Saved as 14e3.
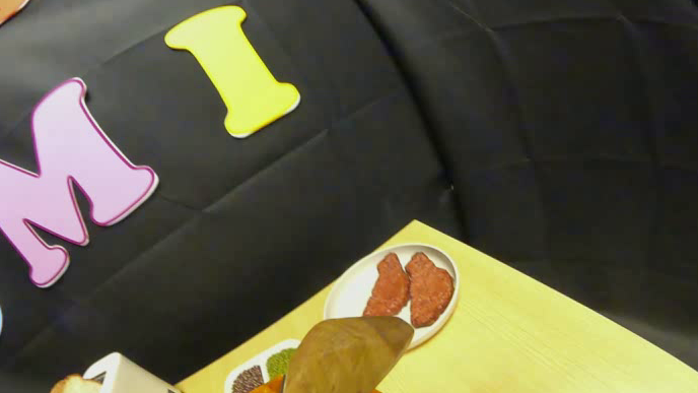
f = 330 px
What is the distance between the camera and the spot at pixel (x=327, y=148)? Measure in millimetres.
689 millimetres

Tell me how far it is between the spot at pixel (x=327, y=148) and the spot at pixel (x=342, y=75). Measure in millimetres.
198 millimetres

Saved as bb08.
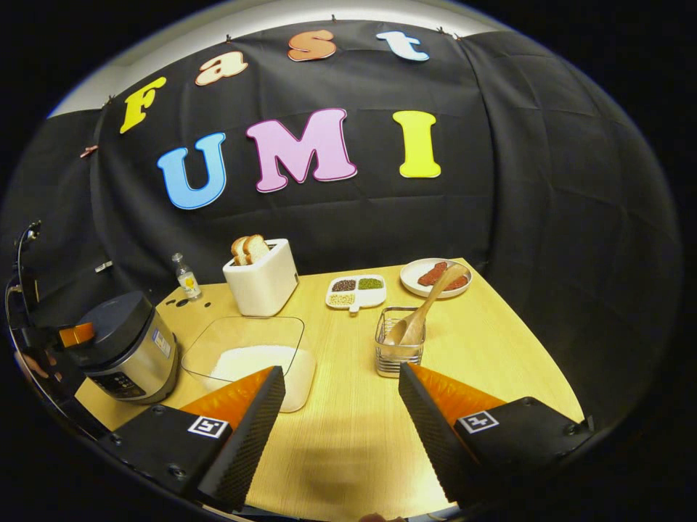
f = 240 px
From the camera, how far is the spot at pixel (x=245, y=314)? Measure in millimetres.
587 millimetres

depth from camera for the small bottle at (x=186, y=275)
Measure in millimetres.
662 millimetres

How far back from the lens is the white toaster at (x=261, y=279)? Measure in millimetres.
535 millimetres

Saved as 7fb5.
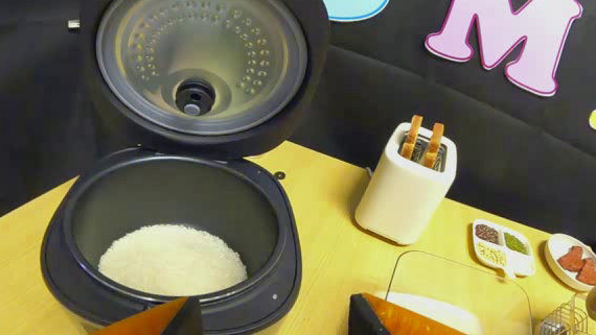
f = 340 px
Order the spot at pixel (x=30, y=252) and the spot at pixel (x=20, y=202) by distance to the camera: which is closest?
the spot at pixel (x=30, y=252)

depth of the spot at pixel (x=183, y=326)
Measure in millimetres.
117 millimetres

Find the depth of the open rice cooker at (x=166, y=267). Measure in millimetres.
326 millimetres

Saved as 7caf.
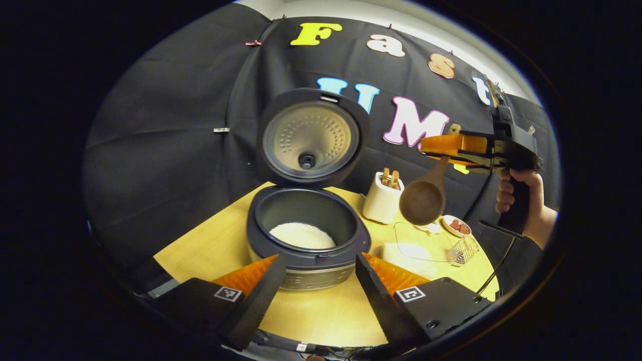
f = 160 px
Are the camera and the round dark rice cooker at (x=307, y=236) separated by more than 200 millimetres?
yes

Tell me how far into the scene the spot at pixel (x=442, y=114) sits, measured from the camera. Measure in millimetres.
622 millimetres

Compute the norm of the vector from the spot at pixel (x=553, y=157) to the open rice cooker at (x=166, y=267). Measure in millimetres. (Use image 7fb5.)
893 millimetres

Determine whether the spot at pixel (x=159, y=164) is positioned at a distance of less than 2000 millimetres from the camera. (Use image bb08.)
yes

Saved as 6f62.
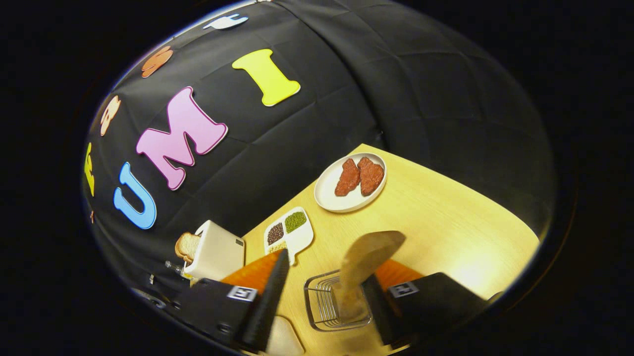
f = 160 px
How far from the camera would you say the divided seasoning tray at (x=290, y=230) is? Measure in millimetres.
403 millimetres

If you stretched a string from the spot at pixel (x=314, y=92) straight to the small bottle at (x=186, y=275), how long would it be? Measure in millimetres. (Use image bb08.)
887 millimetres

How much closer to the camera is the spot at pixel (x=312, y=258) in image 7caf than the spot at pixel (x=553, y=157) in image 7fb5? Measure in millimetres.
481 millimetres

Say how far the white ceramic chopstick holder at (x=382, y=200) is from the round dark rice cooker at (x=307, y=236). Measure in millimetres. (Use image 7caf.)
319 millimetres

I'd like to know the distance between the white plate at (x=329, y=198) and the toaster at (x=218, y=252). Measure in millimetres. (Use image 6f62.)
372 millimetres

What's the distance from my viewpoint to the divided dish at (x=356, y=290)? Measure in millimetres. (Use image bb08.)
633 millimetres

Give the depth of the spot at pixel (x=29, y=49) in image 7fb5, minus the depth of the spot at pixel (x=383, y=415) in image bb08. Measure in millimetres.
300 millimetres

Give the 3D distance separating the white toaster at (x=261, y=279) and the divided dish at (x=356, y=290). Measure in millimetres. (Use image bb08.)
259 millimetres

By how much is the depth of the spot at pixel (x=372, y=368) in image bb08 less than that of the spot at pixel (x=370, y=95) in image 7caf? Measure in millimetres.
291 millimetres

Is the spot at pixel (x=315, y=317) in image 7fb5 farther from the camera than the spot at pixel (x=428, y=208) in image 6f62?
yes

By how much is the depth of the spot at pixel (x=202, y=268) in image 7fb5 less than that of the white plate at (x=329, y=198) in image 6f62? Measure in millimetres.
76 millimetres

